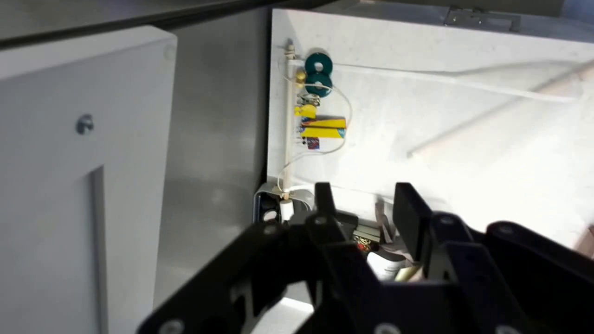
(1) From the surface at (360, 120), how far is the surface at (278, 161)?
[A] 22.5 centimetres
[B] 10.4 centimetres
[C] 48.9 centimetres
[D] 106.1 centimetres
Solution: [A] 22.5 centimetres
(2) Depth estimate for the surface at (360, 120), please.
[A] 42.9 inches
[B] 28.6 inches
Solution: [B] 28.6 inches
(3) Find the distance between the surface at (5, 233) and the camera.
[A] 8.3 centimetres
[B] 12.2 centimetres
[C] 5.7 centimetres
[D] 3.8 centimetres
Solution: [B] 12.2 centimetres
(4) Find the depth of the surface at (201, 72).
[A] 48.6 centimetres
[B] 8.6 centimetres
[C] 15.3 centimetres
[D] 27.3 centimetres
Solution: [A] 48.6 centimetres
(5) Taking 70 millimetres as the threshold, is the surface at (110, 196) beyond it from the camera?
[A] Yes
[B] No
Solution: [A] Yes
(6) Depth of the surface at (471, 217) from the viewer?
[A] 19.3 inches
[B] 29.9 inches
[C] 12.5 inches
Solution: [B] 29.9 inches
